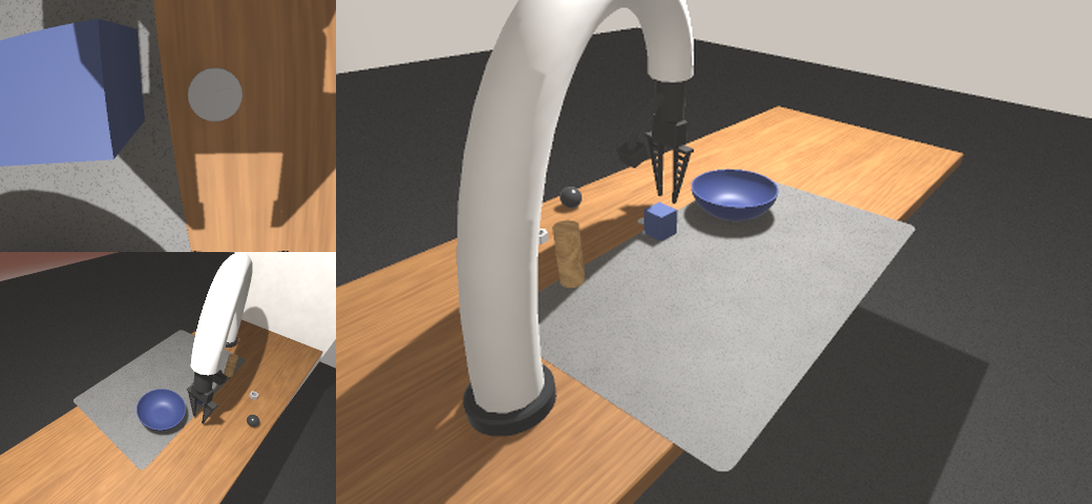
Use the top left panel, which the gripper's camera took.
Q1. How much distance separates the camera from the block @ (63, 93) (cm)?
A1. 7.7 cm.

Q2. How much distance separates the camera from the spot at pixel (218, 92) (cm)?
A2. 11.4 cm.

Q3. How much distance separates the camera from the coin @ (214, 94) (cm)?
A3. 11.5 cm.

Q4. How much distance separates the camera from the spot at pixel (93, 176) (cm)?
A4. 13.1 cm.

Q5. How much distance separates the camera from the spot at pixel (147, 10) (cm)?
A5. 11.1 cm.

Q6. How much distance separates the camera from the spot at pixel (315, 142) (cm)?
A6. 11.6 cm.

